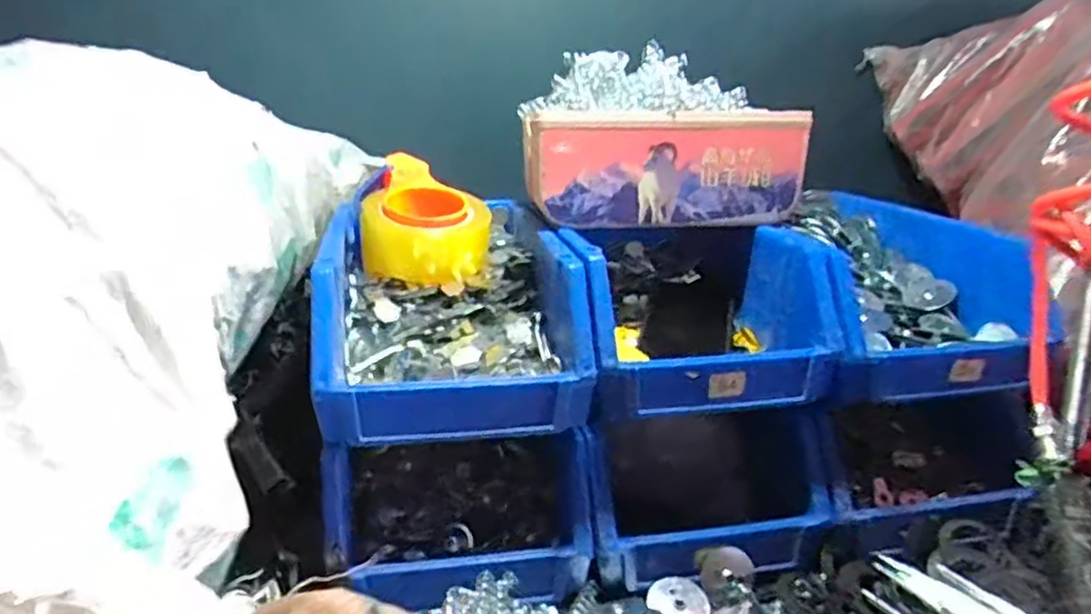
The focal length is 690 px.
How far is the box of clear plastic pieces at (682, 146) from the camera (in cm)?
64.2
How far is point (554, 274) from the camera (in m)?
0.550
